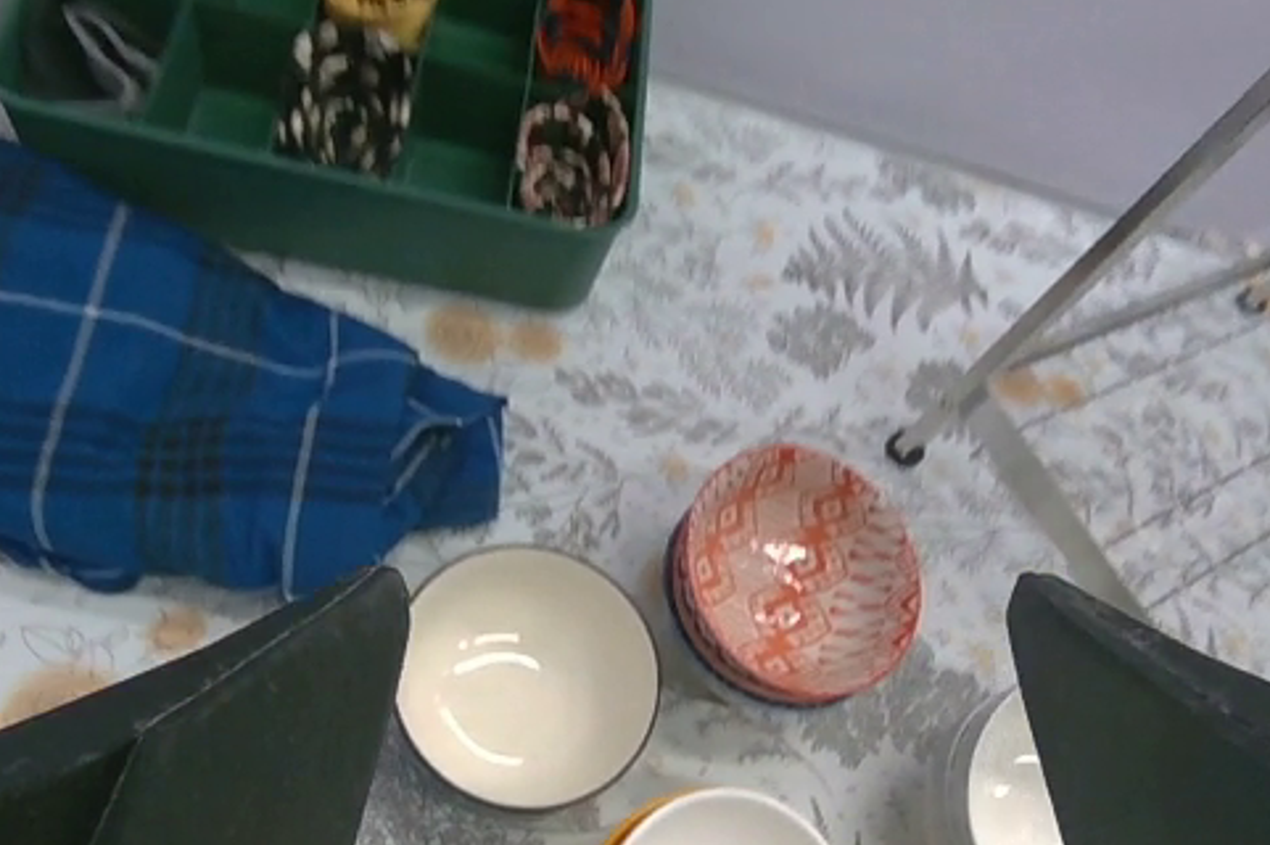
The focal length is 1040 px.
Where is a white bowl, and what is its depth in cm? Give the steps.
Pixel: (529, 695)
Edges: (511, 810), (551, 551)
Size in pixels = √((551 - 511)² + (810 - 551)²) = 262 px
Real size ≈ 11.0 cm
Depth = focal length · real size / size in pixels = 1040 · 11.0 / 262 = 43.7 cm
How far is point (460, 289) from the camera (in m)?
0.572
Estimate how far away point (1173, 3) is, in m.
0.673
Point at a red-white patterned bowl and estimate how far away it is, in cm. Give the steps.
Pixel: (798, 563)
Edges: (713, 478), (888, 672)
Size in pixels = √((888 - 713)² + (672 - 478)²) = 261 px
Real size ≈ 11.7 cm
Depth = focal length · real size / size in pixels = 1040 · 11.7 / 261 = 46.6 cm
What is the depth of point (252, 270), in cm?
49.8
